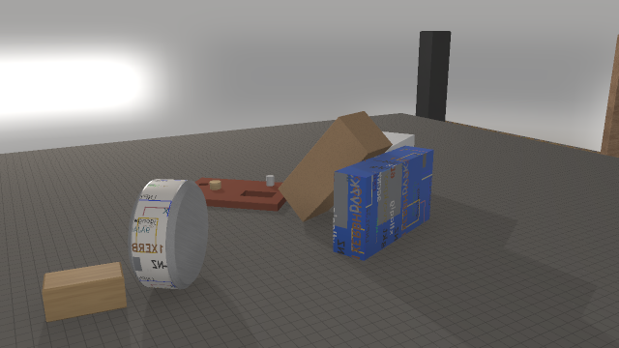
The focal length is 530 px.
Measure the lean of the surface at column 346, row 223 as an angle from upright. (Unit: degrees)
about 0 degrees
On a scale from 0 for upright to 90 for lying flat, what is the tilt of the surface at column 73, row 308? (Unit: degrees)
about 0 degrees
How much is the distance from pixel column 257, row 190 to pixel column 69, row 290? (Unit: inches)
about 11.7 inches
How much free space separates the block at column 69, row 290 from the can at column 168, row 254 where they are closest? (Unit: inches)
about 0.3 inches
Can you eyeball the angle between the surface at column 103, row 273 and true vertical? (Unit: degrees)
about 90 degrees
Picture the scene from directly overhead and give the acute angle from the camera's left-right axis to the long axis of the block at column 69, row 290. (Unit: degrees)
about 23 degrees
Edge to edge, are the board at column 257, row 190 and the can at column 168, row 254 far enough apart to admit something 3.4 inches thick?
yes
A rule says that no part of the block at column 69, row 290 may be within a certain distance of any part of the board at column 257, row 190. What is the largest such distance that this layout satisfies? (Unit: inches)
about 8.1 inches
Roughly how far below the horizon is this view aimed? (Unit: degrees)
about 15 degrees
